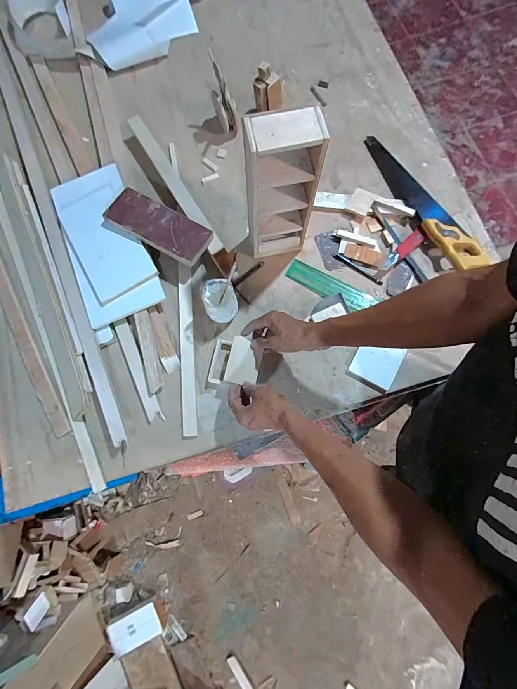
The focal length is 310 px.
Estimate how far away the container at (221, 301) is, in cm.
62.5
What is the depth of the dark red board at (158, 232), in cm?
65.4
